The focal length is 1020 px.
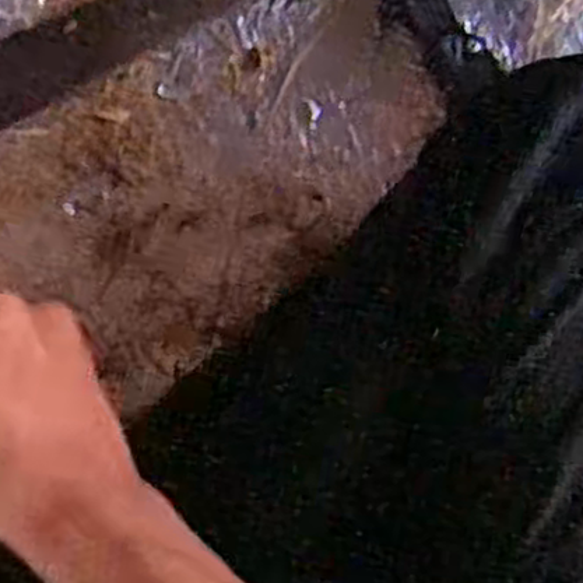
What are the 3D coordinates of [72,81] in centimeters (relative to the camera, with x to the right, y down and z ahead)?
(-11.8, -11.4, 57.2)

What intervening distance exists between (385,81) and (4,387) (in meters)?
0.287

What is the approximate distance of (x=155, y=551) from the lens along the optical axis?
368 millimetres

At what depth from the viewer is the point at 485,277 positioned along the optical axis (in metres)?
0.464

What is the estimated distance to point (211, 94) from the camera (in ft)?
1.874

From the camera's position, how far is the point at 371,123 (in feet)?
1.856

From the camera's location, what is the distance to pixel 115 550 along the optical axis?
368 millimetres

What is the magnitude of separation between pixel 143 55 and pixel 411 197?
180 millimetres

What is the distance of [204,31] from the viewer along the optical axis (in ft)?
1.874

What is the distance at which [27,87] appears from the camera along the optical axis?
571 millimetres

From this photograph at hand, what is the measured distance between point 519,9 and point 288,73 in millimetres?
135

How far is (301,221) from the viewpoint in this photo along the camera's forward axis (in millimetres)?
567

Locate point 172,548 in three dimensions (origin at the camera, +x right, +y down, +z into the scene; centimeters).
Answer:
(-4.2, 9.3, 37.4)

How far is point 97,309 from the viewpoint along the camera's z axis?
57.7 centimetres

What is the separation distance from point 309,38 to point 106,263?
16.8cm

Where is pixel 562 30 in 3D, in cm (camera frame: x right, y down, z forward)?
(15.4, -14.8, 57.0)

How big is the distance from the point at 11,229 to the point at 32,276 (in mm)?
27
